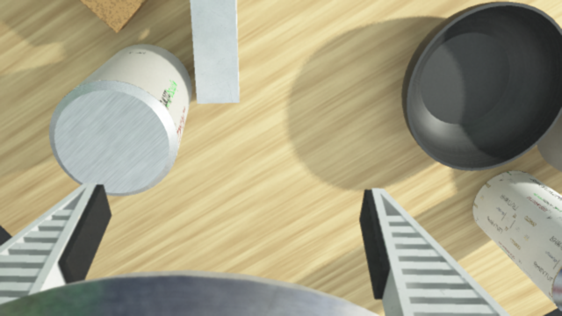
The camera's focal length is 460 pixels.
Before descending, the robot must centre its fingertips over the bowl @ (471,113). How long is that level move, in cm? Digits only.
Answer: 19.3
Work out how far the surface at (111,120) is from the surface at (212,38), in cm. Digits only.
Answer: 9.9
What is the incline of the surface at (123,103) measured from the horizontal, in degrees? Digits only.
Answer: 0
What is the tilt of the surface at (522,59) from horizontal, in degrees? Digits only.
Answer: 37
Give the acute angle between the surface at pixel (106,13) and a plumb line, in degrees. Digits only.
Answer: 90
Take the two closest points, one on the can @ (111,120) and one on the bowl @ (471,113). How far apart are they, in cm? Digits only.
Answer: 15.7
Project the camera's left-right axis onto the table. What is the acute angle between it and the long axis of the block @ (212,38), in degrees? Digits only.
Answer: 90
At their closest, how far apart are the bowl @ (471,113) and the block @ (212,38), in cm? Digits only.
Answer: 12.1
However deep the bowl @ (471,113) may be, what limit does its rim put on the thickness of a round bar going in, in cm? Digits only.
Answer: 12.3
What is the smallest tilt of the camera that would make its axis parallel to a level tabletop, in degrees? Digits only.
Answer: 66
